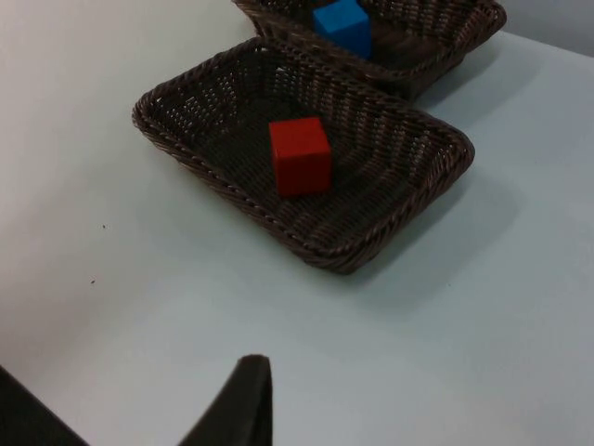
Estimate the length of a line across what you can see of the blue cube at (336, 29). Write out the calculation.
Actual span ≈ 6.0 cm
Edges: (316, 29), (369, 29)
Apparent span = 369 - 316 = 53 px
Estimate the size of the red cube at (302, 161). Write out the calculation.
Actual span ≈ 6.8 cm
Edges: (297, 120), (306, 194)
Apparent span = √((306 - 297)² + (194 - 120)²) = 75 px
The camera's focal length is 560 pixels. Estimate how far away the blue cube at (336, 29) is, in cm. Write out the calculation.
Distance from the camera = focal length × actual span / apparent span = 560 × 6.0 / 53 = 63.4 cm
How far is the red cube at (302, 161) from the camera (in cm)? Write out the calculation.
Distance from the camera = focal length × actual span / apparent span = 560 × 6.8 / 75 = 50.8 cm
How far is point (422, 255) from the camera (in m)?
0.491
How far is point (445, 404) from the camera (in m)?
0.401
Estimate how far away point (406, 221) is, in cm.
45.1
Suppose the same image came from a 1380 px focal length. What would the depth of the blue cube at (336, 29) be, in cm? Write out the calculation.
Distance from the camera = focal length × actual span / apparent span = 1380 × 6.0 / 53 = 156.2 cm
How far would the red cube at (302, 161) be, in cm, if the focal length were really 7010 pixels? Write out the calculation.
Distance from the camera = focal length × actual span / apparent span = 7010 × 6.8 / 75 = 635.6 cm
